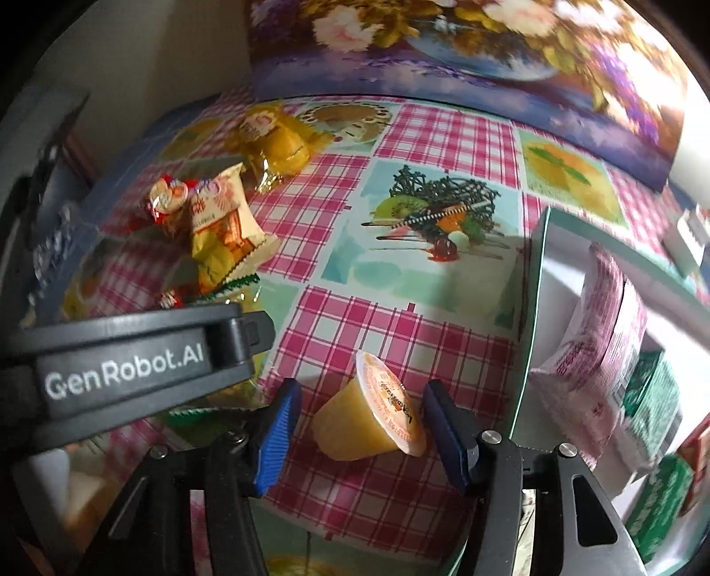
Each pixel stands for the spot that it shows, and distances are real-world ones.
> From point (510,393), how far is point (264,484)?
About 4.5 inches
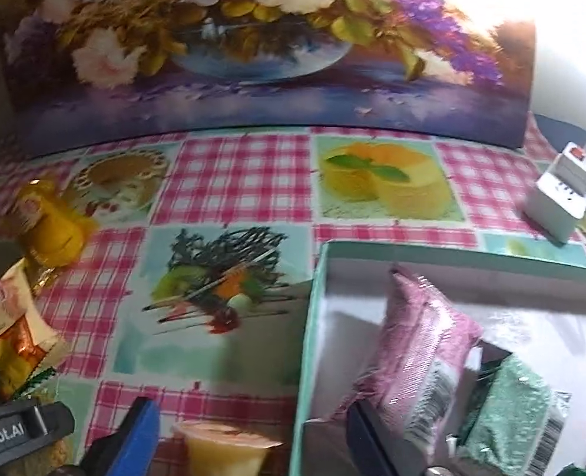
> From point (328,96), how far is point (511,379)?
About 11.4 inches
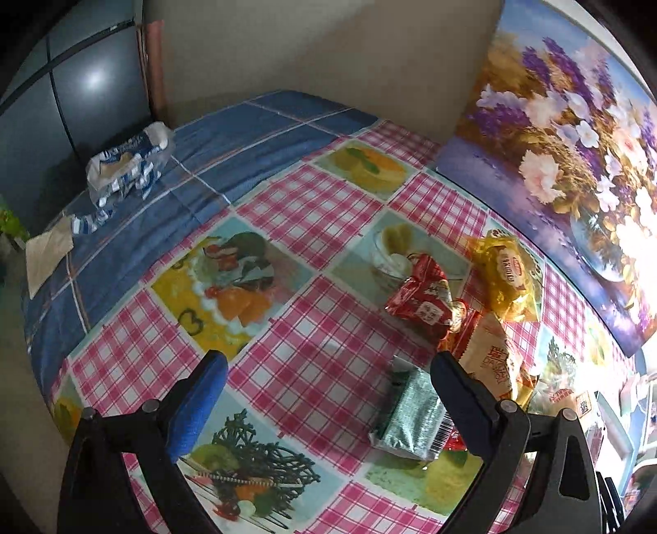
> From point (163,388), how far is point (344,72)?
About 24.6 inches
